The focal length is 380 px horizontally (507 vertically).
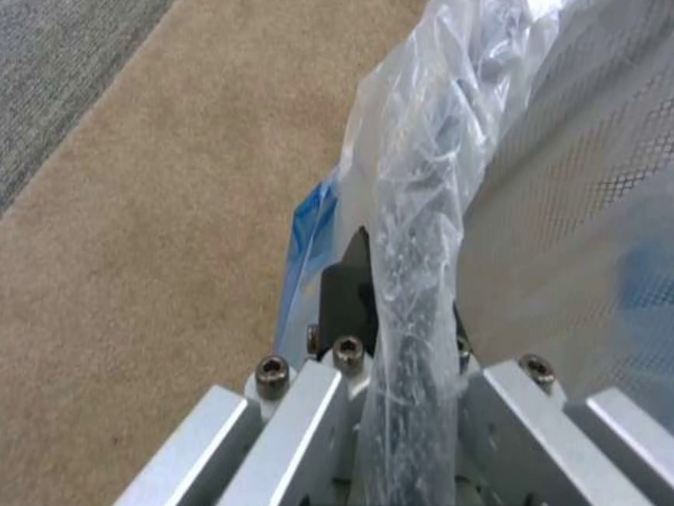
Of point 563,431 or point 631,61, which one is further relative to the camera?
point 631,61

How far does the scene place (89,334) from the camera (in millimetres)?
369

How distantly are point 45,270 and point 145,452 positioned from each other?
17.2 cm

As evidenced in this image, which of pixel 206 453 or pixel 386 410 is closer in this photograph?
pixel 206 453

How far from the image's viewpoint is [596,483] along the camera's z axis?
0.203 feet

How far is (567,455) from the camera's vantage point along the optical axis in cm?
6.6

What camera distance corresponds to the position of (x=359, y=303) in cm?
11.6

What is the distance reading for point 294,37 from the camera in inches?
22.22

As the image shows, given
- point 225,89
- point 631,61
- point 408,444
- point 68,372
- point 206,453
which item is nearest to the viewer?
point 206,453

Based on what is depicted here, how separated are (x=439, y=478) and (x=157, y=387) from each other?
34.6 cm

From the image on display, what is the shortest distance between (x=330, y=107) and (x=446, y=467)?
48.6 centimetres

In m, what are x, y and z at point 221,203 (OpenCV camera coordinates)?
(-0.135, -0.043, 0.449)

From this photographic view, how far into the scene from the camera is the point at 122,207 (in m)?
0.419

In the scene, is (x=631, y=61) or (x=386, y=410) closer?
(x=386, y=410)

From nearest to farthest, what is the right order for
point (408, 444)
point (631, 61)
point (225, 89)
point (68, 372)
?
point (408, 444) → point (631, 61) → point (68, 372) → point (225, 89)

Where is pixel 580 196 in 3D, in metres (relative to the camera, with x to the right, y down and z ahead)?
(0.132, -0.023, 0.201)

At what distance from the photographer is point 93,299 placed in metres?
0.380

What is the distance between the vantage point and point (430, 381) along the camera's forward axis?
9.1 centimetres

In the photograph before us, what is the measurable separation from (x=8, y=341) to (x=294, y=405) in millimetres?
403

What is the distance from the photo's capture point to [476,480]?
0.308ft

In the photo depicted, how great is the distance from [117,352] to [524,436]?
0.390 m

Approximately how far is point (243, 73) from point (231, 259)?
0.687 ft

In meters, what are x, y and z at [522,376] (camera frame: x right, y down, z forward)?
(0.042, 0.021, 0.085)
